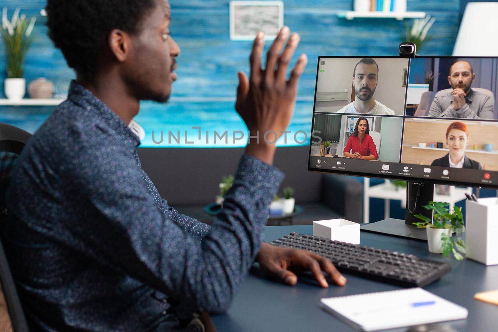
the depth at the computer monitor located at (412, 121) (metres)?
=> I'd say 2.077 m.
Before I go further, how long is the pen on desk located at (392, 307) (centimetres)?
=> 16.1 cm, roughly.
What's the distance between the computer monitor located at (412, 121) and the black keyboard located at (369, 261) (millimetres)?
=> That's roughly 442 mm.
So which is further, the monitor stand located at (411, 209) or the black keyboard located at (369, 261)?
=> The farther one is the monitor stand.
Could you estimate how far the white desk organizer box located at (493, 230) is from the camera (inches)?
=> It's roughly 73.3 in from the lens.
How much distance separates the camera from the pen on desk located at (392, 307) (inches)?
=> Around 62.7 in.
